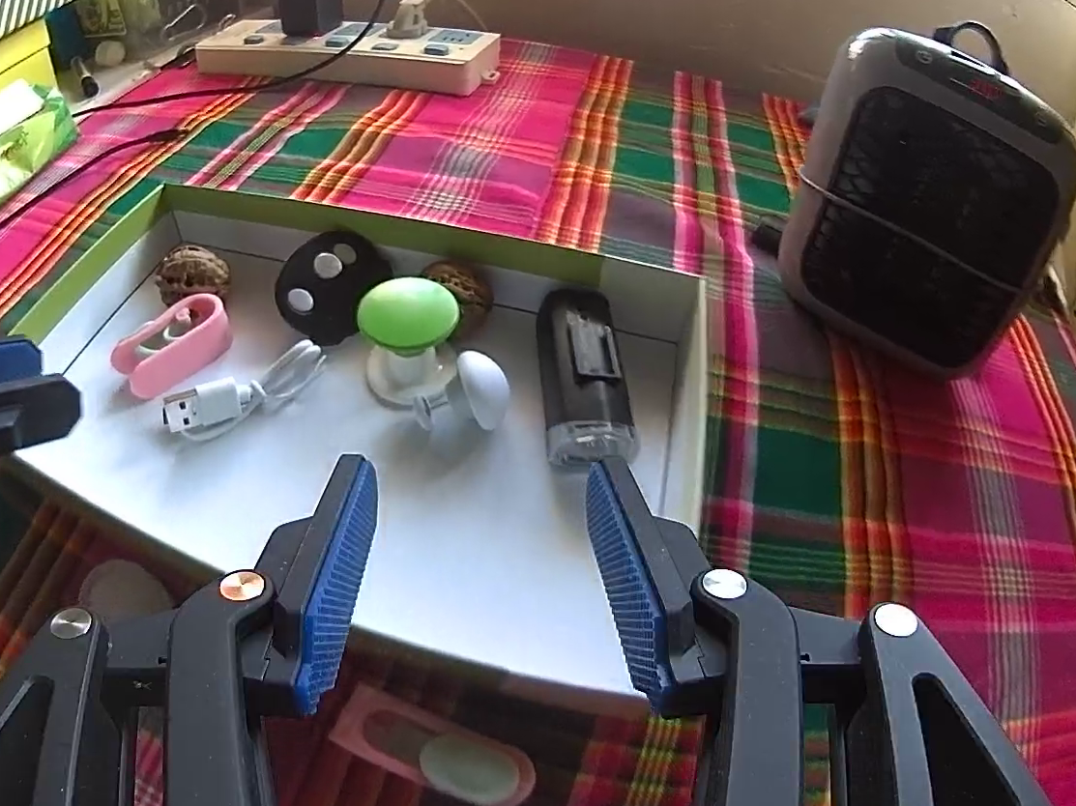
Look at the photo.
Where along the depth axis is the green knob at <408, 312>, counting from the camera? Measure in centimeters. 19.3
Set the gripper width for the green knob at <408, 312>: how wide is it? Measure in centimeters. 3.3
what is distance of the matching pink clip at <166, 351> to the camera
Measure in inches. 7.8
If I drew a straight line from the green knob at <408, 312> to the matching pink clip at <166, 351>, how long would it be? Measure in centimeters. 9.2
